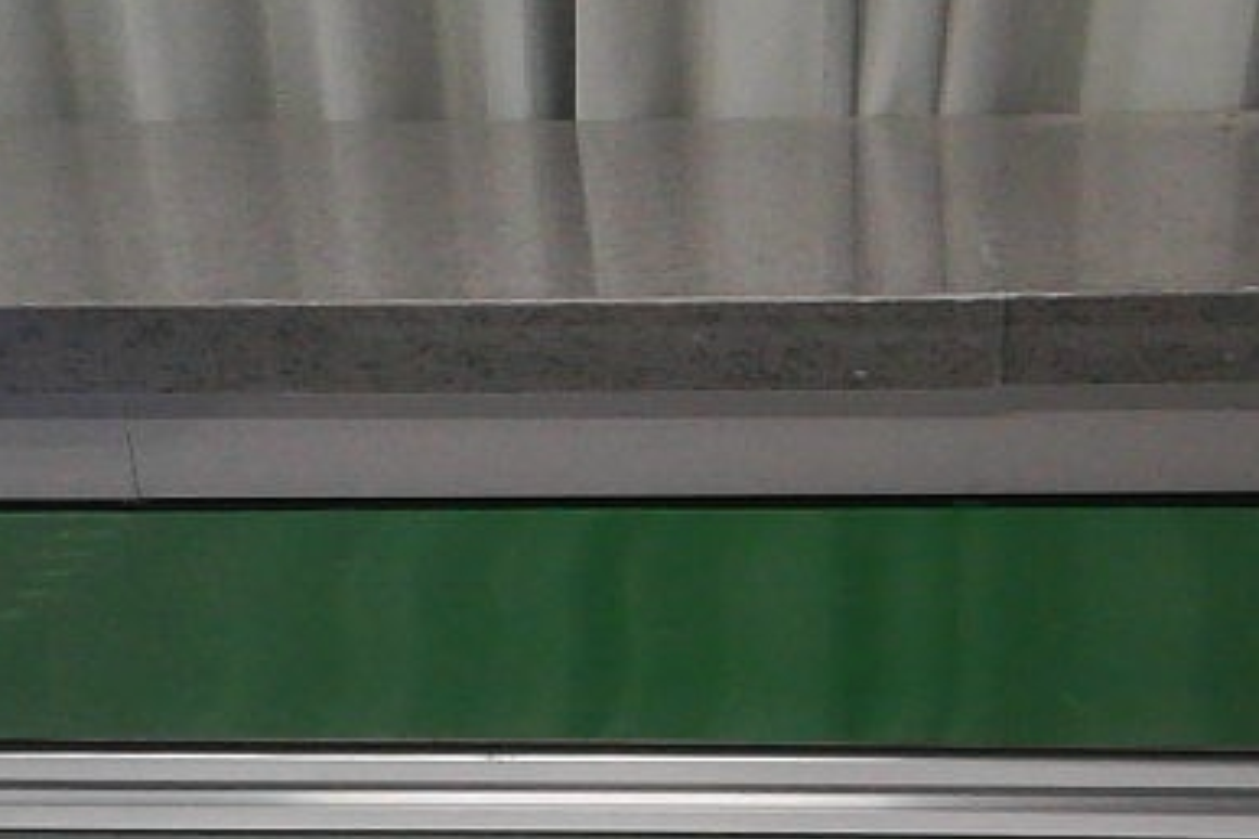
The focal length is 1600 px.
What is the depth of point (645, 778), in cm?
36.6
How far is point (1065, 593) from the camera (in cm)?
42.6
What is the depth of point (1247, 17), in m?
1.194
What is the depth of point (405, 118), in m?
1.273
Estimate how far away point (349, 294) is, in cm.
65.4
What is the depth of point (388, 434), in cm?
69.0
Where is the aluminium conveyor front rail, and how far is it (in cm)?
(235, 798), 36.9 cm
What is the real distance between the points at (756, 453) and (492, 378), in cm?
11.6
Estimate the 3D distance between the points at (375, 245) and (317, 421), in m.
0.648
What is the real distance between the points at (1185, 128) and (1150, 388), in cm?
63.1
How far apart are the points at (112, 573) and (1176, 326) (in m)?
0.414
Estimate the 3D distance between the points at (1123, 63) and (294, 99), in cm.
67.2
